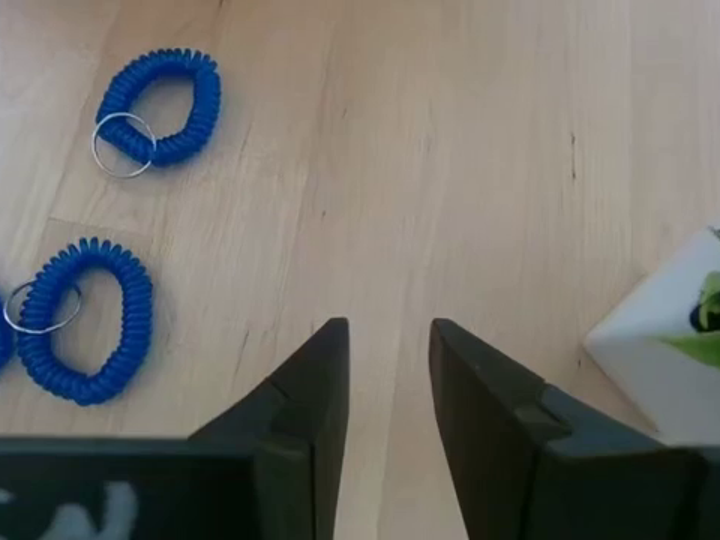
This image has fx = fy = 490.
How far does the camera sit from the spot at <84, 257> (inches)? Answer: 6.8
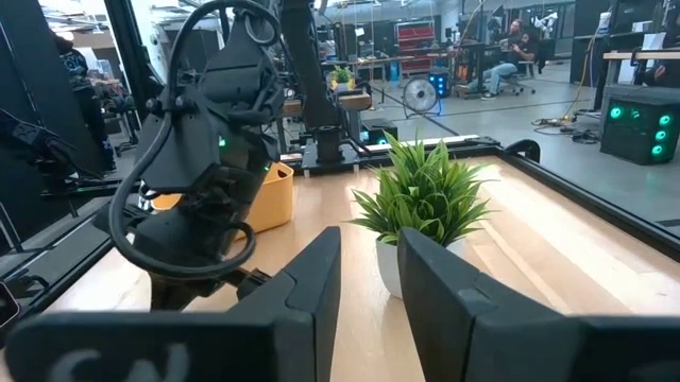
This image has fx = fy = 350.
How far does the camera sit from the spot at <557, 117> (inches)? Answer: 122.6
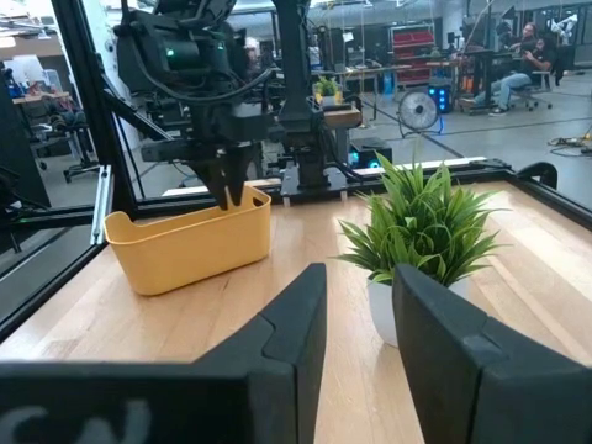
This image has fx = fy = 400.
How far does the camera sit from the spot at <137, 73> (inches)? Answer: 16.1
